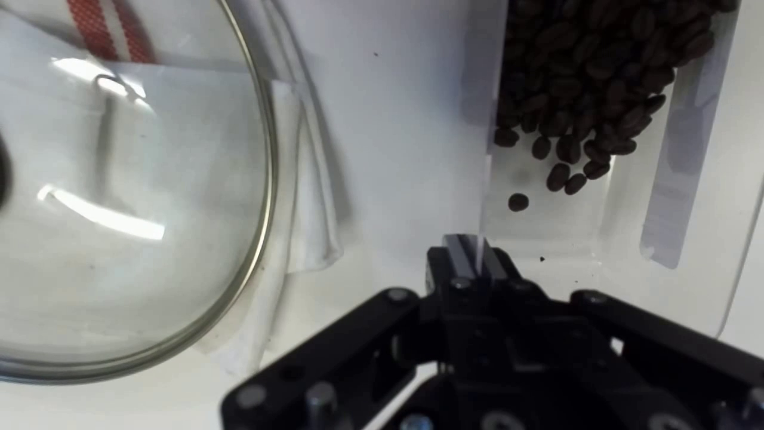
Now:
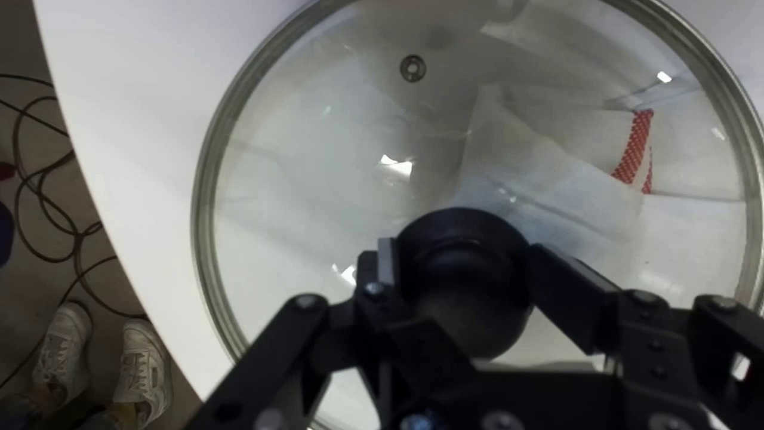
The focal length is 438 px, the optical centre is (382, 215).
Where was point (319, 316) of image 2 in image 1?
on the gripper
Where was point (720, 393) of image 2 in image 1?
on the gripper
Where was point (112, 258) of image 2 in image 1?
out of view
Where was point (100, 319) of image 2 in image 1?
out of view
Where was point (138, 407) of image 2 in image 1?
out of view
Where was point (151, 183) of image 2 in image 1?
out of view
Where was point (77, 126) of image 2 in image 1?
out of view
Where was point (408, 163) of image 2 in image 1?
out of view
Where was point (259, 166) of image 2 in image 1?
out of view
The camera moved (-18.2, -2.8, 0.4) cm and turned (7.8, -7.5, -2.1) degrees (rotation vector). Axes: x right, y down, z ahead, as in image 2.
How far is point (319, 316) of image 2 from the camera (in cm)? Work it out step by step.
Same point in image 1: it moves with the camera, so can't triangulate
Depth ≈ 10.9 cm
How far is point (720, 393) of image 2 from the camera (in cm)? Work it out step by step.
Same point in image 1: it moves with the camera, so can't triangulate
Depth ≈ 11.2 cm
